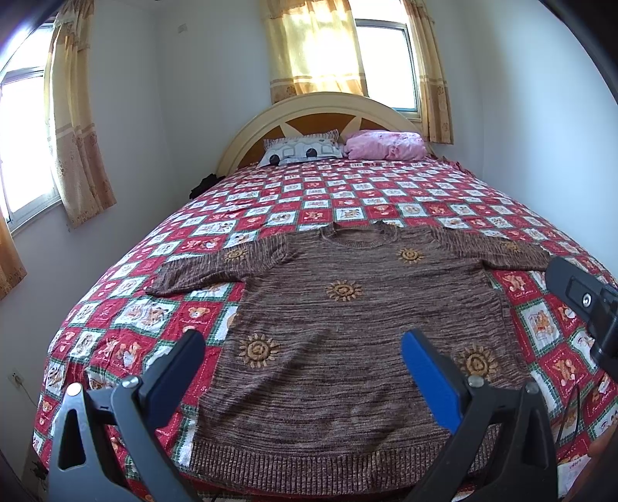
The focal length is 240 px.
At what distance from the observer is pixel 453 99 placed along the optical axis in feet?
4.56

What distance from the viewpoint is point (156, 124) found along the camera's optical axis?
1.55m

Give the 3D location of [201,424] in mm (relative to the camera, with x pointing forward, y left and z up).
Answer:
(196, 110, -176)

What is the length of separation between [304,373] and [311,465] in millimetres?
108

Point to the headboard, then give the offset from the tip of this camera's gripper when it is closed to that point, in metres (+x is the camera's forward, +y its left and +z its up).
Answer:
(328, 108), offset (1.435, -0.212, 1.251)

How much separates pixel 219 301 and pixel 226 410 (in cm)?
20.4

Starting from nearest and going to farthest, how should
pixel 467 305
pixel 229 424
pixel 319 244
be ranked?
pixel 229 424 < pixel 467 305 < pixel 319 244

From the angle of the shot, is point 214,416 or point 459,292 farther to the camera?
point 459,292

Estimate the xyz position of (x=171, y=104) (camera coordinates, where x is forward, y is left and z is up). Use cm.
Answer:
(157.6, 120.7, 147.8)

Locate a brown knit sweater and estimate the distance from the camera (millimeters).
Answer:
[347,328], 296 millimeters

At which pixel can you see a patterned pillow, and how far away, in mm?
(301,151), 1521 mm

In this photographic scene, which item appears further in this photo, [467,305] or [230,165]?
[230,165]

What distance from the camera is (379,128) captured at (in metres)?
1.61

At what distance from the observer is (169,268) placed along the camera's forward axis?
495mm

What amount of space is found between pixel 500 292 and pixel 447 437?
22.3 centimetres

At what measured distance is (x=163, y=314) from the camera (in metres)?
0.36

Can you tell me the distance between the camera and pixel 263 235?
23.12 inches

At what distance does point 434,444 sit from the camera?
0.15 meters

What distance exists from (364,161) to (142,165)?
65.94 inches

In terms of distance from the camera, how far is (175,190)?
6.266 feet
